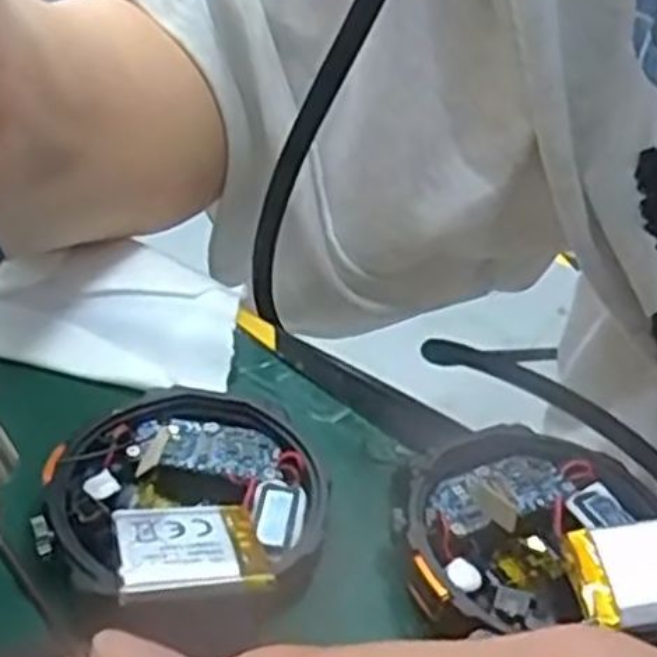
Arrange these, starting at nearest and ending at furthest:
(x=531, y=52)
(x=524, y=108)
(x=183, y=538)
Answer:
(x=183, y=538) < (x=531, y=52) < (x=524, y=108)

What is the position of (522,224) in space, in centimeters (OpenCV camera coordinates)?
(5.9, -3.2, 28.7)

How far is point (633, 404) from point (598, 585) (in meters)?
0.198

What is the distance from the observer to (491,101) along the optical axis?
26.5 centimetres

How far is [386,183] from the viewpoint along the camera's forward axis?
10.63 inches

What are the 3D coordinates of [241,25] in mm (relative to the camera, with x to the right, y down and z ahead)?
(-26, -90, 274)

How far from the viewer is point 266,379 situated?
206 mm

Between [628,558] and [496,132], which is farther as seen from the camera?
[496,132]

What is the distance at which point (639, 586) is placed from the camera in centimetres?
15.4

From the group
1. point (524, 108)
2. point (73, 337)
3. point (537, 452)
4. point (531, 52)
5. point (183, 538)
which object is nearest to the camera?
point (183, 538)

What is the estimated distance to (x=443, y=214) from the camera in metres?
0.274

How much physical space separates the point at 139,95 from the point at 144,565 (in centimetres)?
15.0

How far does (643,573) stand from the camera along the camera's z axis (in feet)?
0.511

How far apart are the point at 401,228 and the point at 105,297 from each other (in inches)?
3.83

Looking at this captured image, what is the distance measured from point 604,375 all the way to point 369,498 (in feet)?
0.657

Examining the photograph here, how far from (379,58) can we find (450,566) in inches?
5.73

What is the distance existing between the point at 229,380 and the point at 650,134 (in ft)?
0.381

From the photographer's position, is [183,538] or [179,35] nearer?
[183,538]

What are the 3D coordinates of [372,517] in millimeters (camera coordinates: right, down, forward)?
(8, 35, 178)

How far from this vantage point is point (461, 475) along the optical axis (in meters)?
0.177

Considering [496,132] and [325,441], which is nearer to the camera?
[325,441]

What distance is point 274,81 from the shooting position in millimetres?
273

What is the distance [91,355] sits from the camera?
0.661ft
